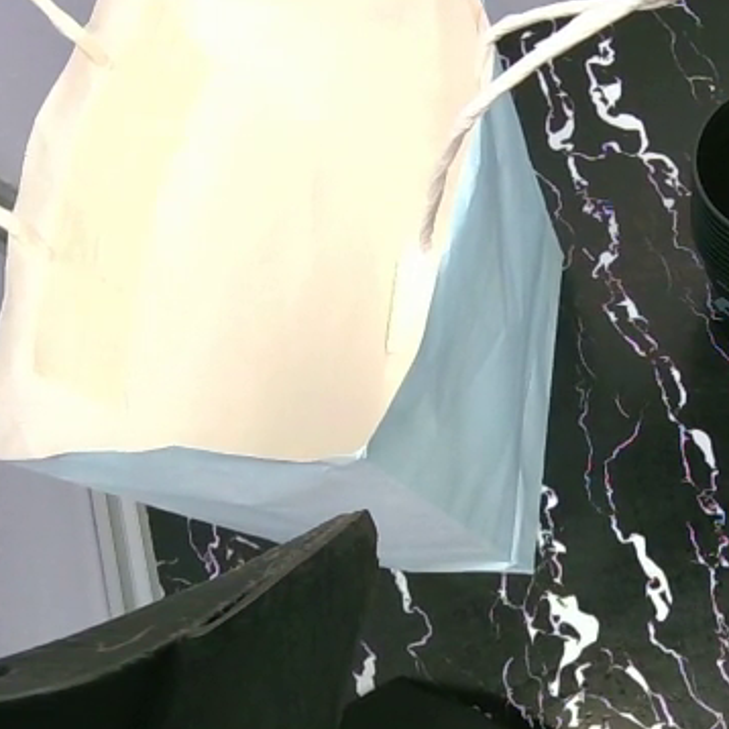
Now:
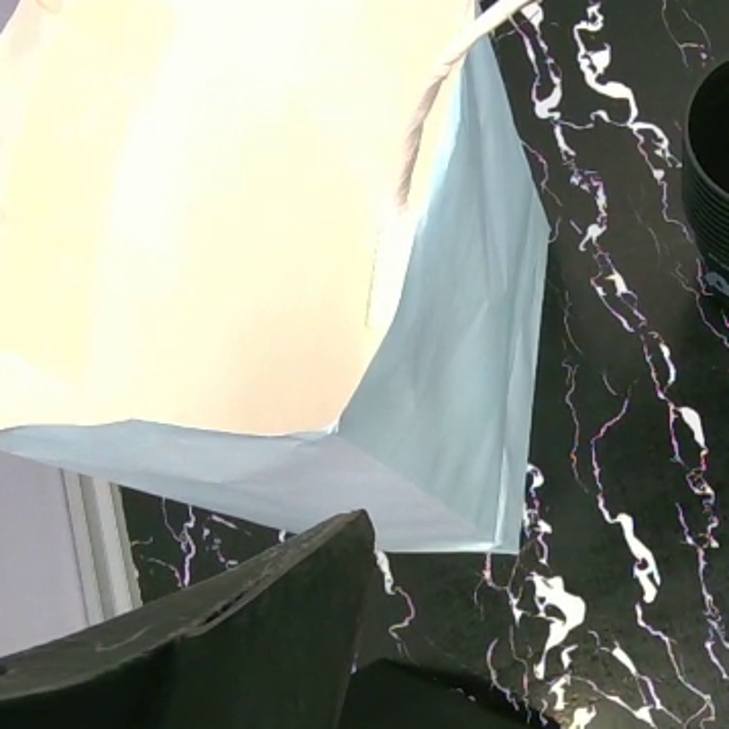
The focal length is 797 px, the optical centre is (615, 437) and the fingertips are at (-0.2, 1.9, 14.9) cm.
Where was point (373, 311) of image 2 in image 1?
[399, 344]
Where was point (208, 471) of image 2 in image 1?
[241, 494]
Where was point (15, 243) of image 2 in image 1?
[63, 281]
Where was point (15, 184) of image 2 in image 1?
[63, 226]
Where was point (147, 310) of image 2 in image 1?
[182, 341]
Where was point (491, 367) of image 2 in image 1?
[508, 392]
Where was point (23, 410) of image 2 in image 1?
[71, 438]
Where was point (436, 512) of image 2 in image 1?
[454, 532]
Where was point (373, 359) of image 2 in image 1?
[399, 389]
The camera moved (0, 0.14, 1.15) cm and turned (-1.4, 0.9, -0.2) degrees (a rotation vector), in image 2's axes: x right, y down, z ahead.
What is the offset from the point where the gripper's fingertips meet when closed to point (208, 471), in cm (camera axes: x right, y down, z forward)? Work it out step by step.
Same point in image 1: (241, 494)
Lens distortion: small
Without the rotation = (241, 494) rotated by (1.4, -0.9, 0.2) degrees = (226, 473)
Parallax in x = 226 - 208 = 18 px
Pixels from centre = 226 - 615 = -389 px
Depth = (focal length * move right - pixels from centre * move ahead) / parallax = (797 * 0 - (-389) * 1.15) / 18 = (0 - (-447.35)) / 18 = 447.35 / 18 = 24.9 cm
Right of the camera = (x - centre x) * depth / focal length = (208 - 615) * 24.9 / 797 = -12.7 cm
Down from the camera = (y - centre y) * depth / focal length = (471 - 437) * 24.9 / 797 = 1.1 cm
From the fingertips = (right, down, depth) - fingertips = (-12.7, 1.1, 24.9) - (-0.2, 1.9, 14.9) = (-12.5, -0.8, 10.0) cm
Would the fingertips close on that exact spot? no
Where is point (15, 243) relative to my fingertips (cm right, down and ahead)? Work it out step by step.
Same point in image 1: (63, 281)
Lens distortion: small
Without the rotation = (63, 281) rotated by (1.4, -0.9, 0.2) degrees = (42, 257)
Parallax in x = 42 - 15 = 27 px
Pixels from centre = 42 - 615 = -573 px
Depth = (focal length * move right - pixels from centre * move ahead) / parallax = (797 * 0 - (-573) * 1.15) / 27 = (0 - (-658.95)) / 27 = 658.95 / 27 = 24.4 cm
Right of the camera ≈ -18.7 cm
Down from the camera ≈ -6.0 cm
From the fingertips = (right, down, depth) - fingertips = (-18.7, -6.0, 24.4) - (-0.2, 1.9, 14.9) = (-18.5, -7.9, 9.5) cm
Would the fingertips close on that exact spot? no
